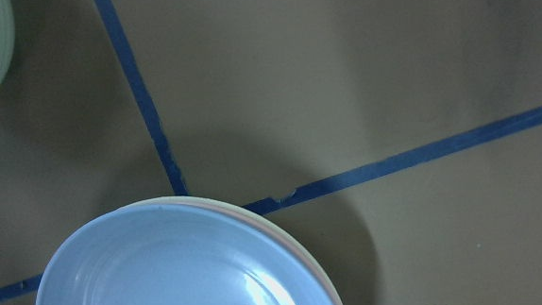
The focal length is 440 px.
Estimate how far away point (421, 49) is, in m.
0.249
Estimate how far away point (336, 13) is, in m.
0.250
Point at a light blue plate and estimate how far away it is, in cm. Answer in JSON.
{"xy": [142, 287], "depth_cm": 28.9}
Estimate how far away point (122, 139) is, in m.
0.280
